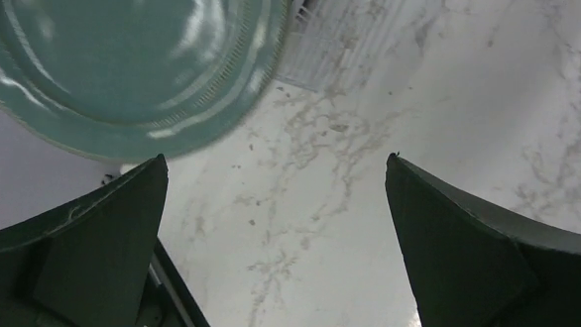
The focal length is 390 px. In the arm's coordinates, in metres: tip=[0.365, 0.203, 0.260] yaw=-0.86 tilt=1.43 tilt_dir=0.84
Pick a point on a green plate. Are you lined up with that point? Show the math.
Green plate: at (129, 42)
Spot straight below the gripper: (481, 249)
Gap right in the image ≈ -0.107 m
Gap up in the image ≈ 0.107 m
Image right, in the arm's axes = (cos(yaw), sin(yaw)) = (cos(-0.86), sin(-0.86)) = (0.652, -0.758)
Image up, in the arm's axes = (-sin(yaw), cos(yaw)) = (0.758, 0.652)
Move = gap right × image right + gap up × image up = -0.107 × (0.652, -0.758) + 0.107 × (0.758, 0.652) = (0.011, 0.151) m
Goal = tip + move = (0.365, 0.203) + (0.011, 0.151) = (0.376, 0.354) m
Length of the move = √(0.011² + 0.151²) = 0.151 m
Lined up (within 0.02 m)? 0.151 ≥ 0.02, so no
